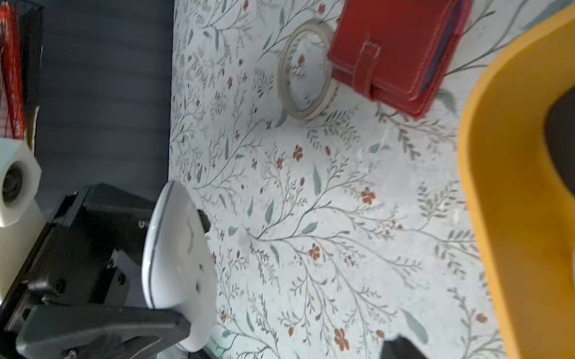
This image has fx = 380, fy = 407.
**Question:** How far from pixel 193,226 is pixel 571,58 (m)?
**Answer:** 0.192m

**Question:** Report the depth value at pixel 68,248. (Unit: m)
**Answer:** 0.218m

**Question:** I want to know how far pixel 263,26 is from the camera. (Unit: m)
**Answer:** 0.462m

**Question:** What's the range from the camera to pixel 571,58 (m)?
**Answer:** 0.171m

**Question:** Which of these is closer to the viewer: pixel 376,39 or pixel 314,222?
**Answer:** pixel 376,39

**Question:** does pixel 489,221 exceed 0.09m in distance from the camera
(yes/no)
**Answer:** yes

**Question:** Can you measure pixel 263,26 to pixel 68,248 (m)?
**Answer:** 0.343m

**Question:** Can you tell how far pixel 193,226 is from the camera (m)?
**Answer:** 0.205m

